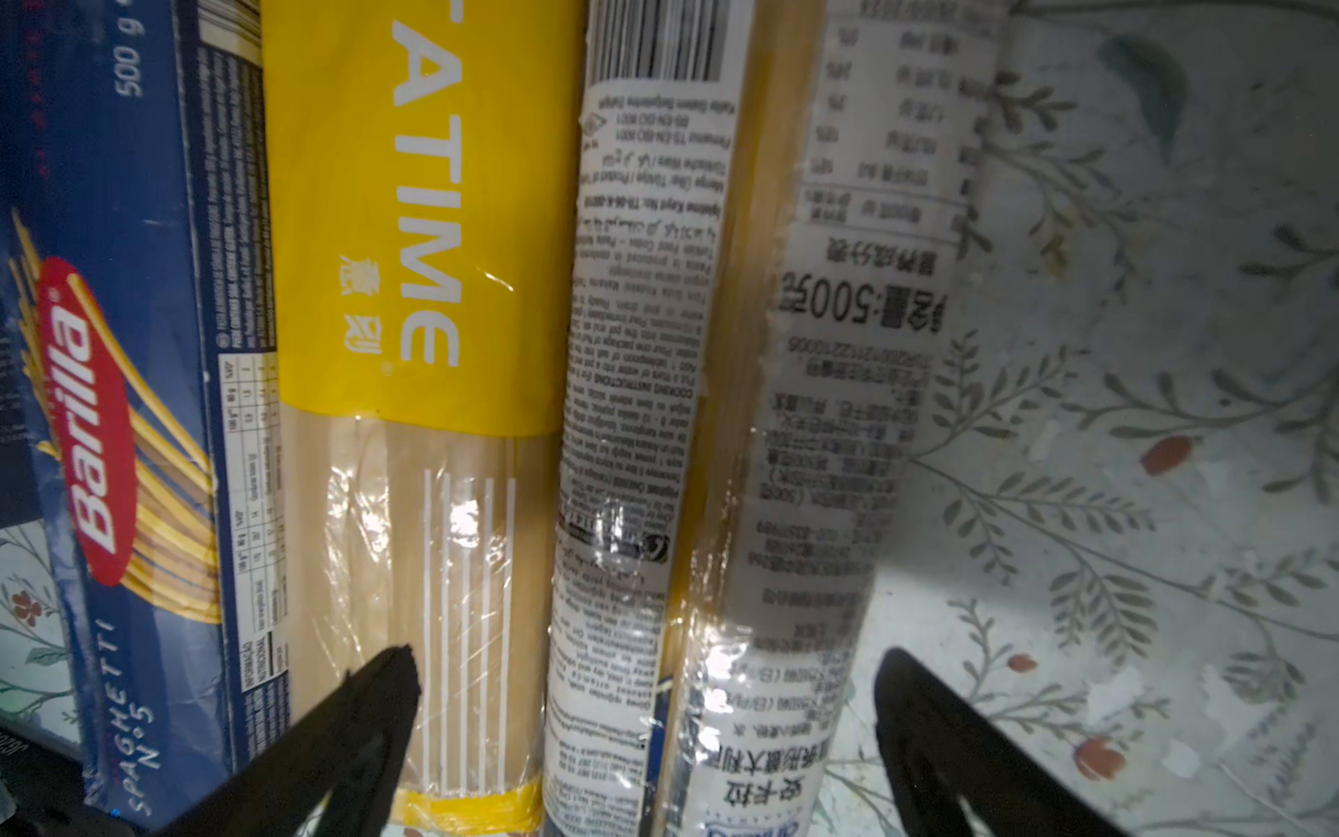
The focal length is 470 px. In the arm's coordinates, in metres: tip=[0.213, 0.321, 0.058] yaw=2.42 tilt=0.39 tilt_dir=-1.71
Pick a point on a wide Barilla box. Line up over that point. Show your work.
Wide Barilla box: at (137, 286)
Going straight down, the gripper lands at: (658, 616)
Offset right in the image ≈ -0.129 m
Offset up in the image ≈ 0.074 m
Image right, in the arm's axes = (cos(yaw), sin(yaw)) = (cos(2.42), sin(2.42)) = (-0.751, 0.661)
Image up, in the arm's axes = (-sin(yaw), cos(yaw)) = (-0.661, -0.751)
Move = offset right * image right + offset up * image up = -0.129 * (-0.751, 0.661) + 0.074 * (-0.661, -0.751) = (0.048, -0.141) m
Goal = tip + move = (0.213, 0.321) + (0.048, -0.141) = (0.261, 0.180) m
Length of the move = sqrt(0.048^2 + (-0.141)^2) = 0.149 m
Already lined up (within 0.02 m)? 0.149 >= 0.02, so no
